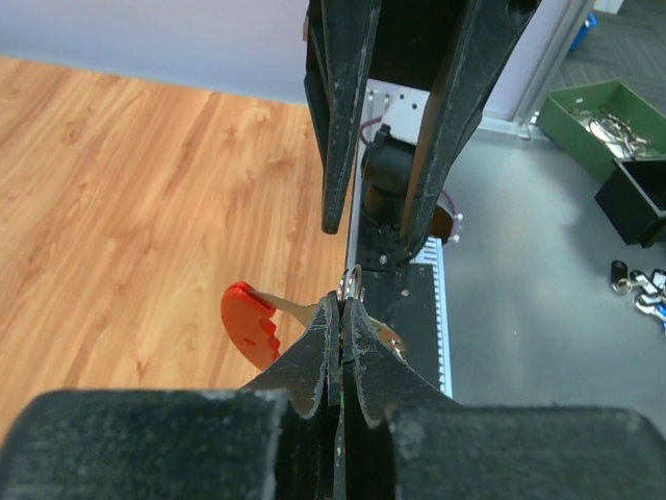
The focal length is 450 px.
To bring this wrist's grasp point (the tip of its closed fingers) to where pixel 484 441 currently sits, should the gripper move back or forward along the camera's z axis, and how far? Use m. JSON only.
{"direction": "back", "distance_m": 0.118}

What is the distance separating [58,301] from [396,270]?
15.73 inches

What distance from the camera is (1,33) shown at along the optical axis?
0.818 m

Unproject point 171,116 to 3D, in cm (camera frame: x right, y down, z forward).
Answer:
(-26.0, -21.5, 73.2)

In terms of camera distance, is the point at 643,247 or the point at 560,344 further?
the point at 643,247

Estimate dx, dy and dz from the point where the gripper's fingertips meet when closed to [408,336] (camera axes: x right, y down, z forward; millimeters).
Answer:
(87, 84, 380)

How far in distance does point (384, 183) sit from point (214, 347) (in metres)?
0.270

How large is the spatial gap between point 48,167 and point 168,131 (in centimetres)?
17.2

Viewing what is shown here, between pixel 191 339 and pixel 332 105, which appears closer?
pixel 332 105

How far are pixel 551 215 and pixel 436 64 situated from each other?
1.944ft

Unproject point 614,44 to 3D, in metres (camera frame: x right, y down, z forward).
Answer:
(1.967, -1.437, 3.073)

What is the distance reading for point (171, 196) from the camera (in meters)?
0.626

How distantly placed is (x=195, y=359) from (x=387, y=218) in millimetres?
295

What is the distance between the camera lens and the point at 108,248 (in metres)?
0.562

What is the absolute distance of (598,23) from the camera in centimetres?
326.2

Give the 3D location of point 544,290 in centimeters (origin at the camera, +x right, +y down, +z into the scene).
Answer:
(28.5, 5.4, 59.6)

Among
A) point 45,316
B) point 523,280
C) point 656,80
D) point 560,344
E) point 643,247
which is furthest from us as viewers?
point 656,80

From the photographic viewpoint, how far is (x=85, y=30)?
0.795 metres

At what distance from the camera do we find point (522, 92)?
79.0 cm

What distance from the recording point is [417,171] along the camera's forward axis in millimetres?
152

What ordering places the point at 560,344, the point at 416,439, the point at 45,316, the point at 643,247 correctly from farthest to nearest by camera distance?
the point at 643,247 > the point at 560,344 > the point at 45,316 > the point at 416,439

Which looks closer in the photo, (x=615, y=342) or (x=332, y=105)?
(x=332, y=105)

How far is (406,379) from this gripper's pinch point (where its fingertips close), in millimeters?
68

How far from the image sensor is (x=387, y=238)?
60.9cm

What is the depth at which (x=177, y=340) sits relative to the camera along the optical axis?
49.9 centimetres

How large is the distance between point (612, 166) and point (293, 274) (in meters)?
0.553

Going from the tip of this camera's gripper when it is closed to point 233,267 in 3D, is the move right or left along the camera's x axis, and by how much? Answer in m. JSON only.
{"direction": "left", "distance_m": 0.127}
